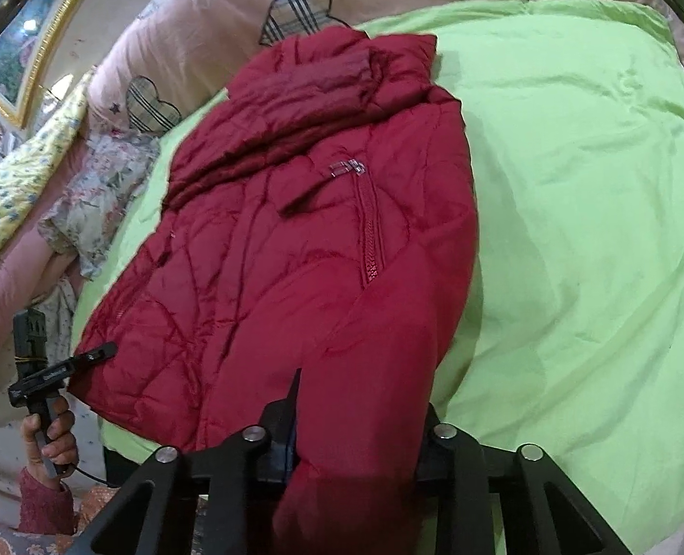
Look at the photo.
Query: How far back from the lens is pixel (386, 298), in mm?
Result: 106 millimeters.
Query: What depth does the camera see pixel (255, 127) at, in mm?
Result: 331 millimeters.
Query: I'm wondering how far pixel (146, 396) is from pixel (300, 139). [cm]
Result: 32.3 centimeters.
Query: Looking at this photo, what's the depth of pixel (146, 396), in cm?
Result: 22.8 centimeters.
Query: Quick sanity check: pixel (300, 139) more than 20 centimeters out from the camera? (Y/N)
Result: Y.
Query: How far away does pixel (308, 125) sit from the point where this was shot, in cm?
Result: 30.4 centimeters.
